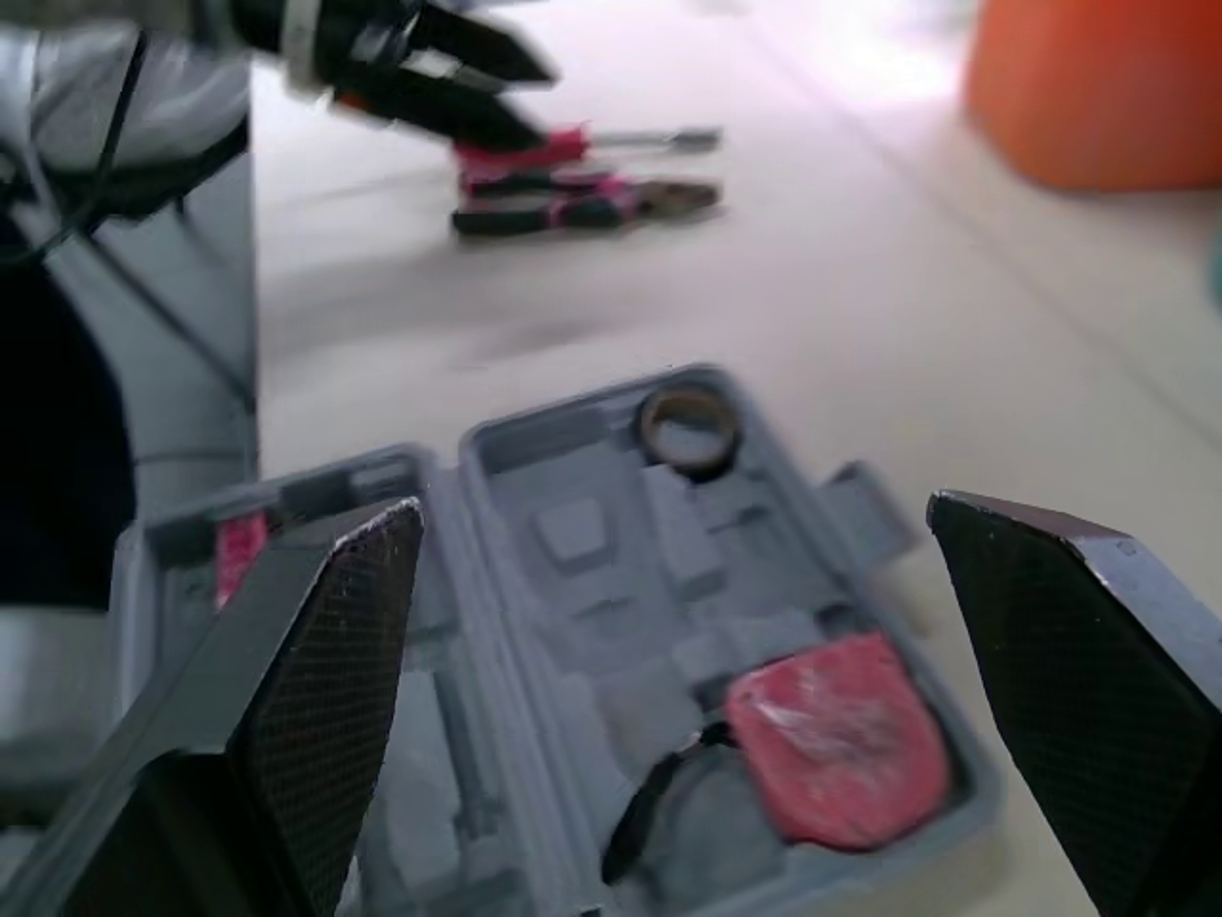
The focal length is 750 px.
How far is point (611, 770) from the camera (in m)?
0.23
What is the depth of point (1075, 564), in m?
0.07
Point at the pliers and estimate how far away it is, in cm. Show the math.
Position in the image: (587, 199)
Edges: (461, 207), (719, 189)
Apparent size = √((719 - 461)² + (207 - 189)²) = 259 px
Actual size ≈ 15.0 cm
Distance from the camera = focal length × actual size / apparent size = 750 × 15.0 / 259 = 43.4 cm
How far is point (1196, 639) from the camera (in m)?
0.06
